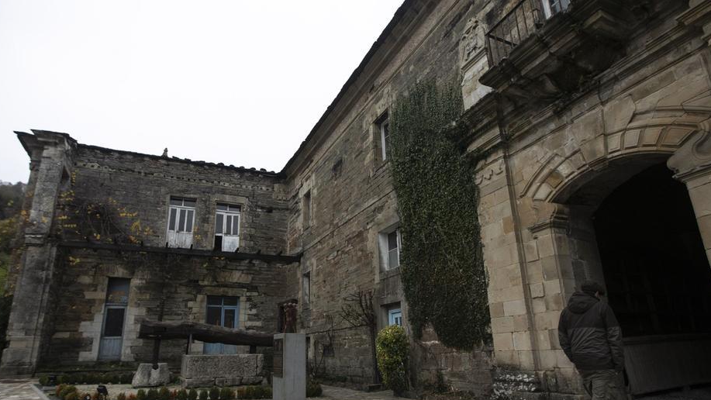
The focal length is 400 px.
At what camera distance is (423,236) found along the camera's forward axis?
7904 mm

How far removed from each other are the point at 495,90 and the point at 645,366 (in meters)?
4.78

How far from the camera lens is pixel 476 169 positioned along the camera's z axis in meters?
6.96

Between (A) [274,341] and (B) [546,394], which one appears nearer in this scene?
(B) [546,394]

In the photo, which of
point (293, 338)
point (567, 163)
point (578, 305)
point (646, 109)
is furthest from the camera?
point (293, 338)

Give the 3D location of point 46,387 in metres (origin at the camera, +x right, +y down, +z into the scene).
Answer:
(-7.12, 4.35, 9.06)

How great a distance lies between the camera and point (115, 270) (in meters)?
13.7

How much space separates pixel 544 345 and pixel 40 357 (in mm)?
13973

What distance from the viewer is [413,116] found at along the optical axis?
906cm

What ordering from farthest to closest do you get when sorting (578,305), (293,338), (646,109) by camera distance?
(293,338) → (646,109) → (578,305)

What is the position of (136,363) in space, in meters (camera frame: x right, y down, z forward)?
(-7.17, 5.39, 12.90)

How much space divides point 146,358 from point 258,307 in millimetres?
4120

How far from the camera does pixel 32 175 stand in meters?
13.7

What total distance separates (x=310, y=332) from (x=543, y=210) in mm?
9326

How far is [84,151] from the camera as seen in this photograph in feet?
49.2

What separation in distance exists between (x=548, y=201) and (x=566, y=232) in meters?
0.52

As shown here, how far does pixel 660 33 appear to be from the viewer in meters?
4.60

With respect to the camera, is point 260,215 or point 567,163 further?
point 260,215

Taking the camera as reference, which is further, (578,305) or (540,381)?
(540,381)

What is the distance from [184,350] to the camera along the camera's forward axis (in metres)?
14.0

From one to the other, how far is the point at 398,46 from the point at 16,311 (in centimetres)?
1329

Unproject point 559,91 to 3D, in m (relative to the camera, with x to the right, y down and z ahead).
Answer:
(2.85, -1.51, 5.63)

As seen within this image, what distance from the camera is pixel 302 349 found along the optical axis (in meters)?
6.67
